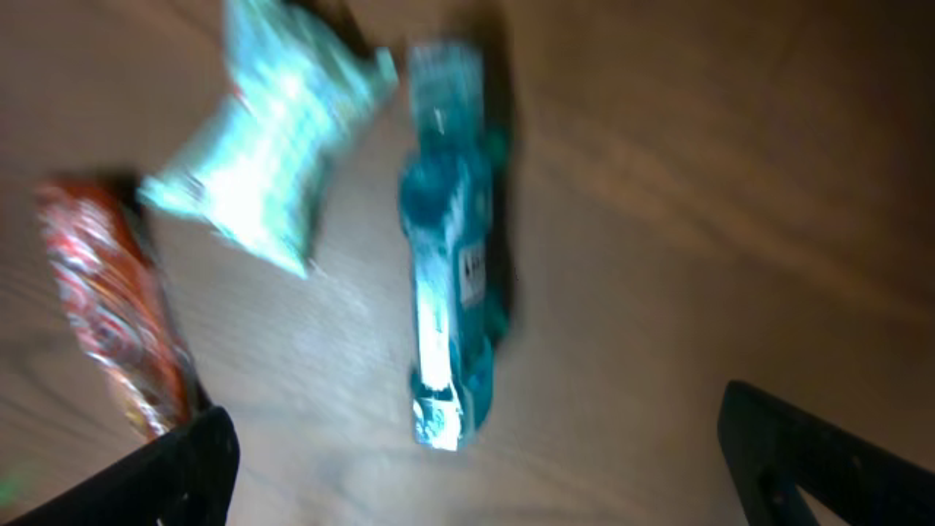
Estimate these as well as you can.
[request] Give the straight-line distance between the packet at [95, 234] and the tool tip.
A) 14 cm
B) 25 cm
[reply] B
